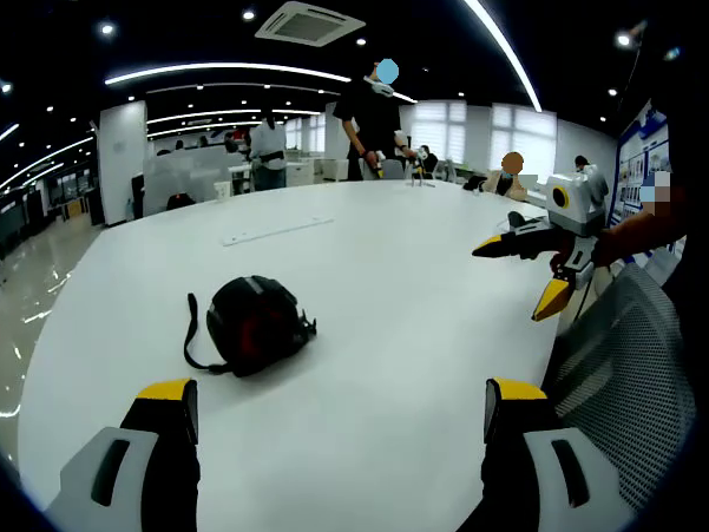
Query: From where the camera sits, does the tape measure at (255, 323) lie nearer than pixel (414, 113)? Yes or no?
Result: Yes.
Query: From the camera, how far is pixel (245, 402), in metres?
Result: Approx. 0.191 m.
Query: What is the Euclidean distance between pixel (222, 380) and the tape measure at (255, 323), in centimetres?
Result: Approx. 8.9 cm.
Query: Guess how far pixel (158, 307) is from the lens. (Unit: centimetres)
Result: Approx. 30.0 cm.
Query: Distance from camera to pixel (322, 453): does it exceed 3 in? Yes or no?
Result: Yes.
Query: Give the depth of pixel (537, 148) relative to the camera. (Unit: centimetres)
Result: Approx. 371.5 cm.
